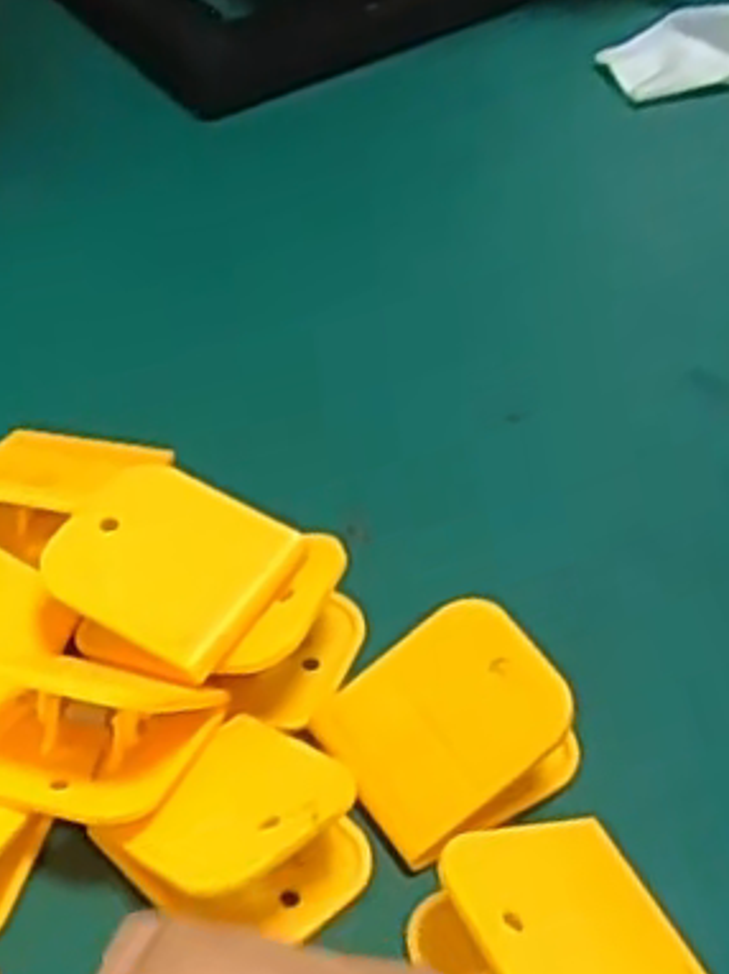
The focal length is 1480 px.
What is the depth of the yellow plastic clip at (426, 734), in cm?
35.4
